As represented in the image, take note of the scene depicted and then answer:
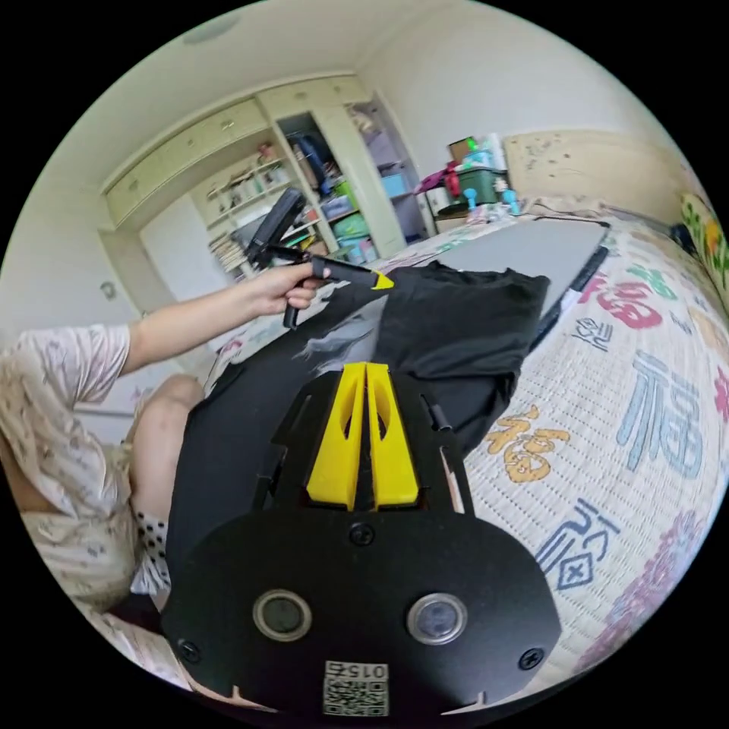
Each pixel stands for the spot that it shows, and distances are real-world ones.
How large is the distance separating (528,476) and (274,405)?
44.1 centimetres

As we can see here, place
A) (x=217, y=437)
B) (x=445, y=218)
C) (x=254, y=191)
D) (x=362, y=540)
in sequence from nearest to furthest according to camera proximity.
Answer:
(x=362, y=540) < (x=217, y=437) < (x=445, y=218) < (x=254, y=191)

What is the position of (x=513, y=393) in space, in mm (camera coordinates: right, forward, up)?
(193, 238, -29)

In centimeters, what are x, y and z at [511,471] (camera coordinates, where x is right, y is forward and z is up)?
(15.5, 18.0, -10.6)

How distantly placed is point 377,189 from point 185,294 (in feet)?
10.79

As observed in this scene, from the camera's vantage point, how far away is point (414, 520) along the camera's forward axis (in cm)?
4.7

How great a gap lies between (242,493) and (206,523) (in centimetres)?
10.0

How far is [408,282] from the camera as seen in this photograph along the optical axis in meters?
0.63

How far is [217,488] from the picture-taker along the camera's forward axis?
0.30 m

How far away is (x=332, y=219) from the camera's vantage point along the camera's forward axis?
97.78 inches

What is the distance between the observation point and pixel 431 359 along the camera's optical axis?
0.32m

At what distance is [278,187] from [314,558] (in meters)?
3.86

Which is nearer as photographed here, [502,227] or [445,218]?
[502,227]

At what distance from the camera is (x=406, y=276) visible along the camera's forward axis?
68.5cm

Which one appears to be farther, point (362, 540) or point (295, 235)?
point (295, 235)

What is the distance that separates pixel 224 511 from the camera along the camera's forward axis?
258mm

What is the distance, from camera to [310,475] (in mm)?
64

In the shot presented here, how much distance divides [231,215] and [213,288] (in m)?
1.16

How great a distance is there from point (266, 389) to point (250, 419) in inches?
3.41

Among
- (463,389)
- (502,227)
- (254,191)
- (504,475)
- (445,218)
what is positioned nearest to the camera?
(504,475)

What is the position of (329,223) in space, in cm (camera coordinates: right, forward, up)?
(-49.9, 256.5, 206.3)

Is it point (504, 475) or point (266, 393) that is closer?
point (504, 475)

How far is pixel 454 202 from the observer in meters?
1.78
